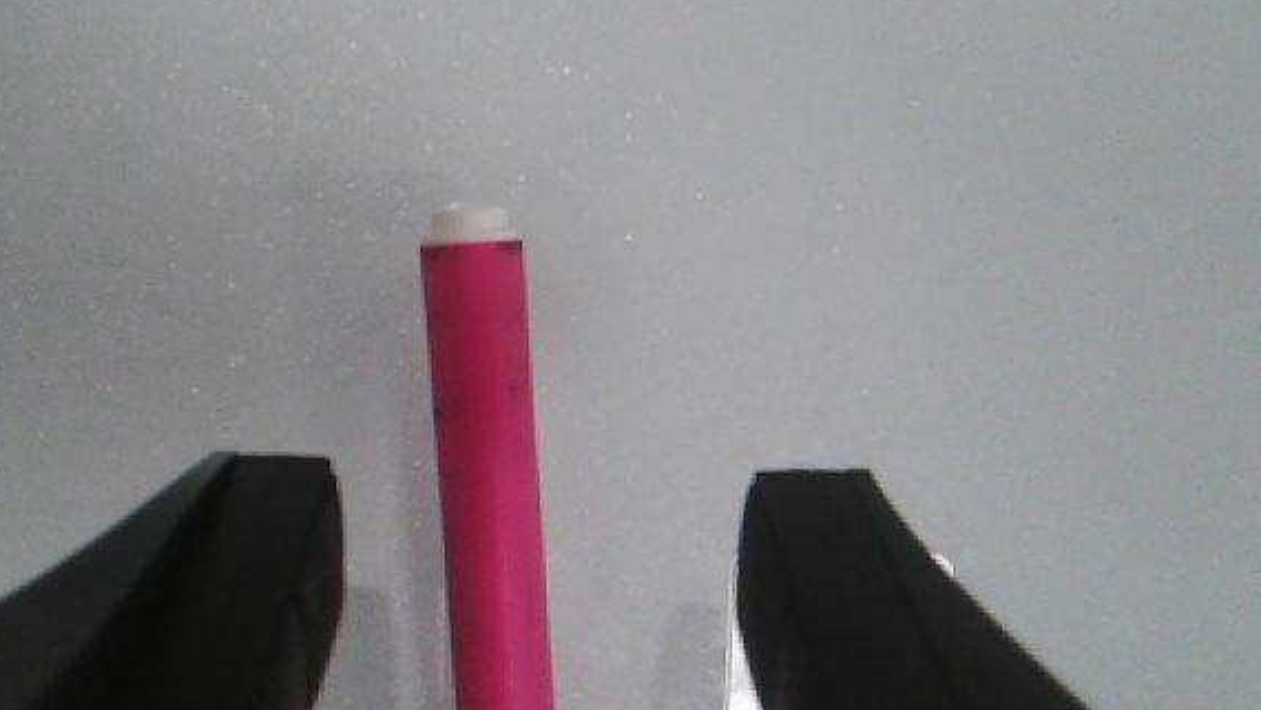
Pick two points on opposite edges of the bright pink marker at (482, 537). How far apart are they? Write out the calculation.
True size: about 1.5 cm
Edge pixels: (445, 540), (542, 533)
Size in pixels = sqrt((542 - 445)^2 + (540 - 533)^2) = 97 px
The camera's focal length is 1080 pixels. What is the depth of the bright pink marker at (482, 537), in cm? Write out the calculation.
Depth = focal length * true size / size in pixels = 1080 * 1.5 / 97 = 16.7 cm
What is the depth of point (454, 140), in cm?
17.6
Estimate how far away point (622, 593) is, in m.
0.181
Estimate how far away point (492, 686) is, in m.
0.165
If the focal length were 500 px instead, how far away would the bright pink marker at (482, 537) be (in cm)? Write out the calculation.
Depth = focal length * true size / size in pixels = 500 * 1.5 / 97 = 7.7 cm
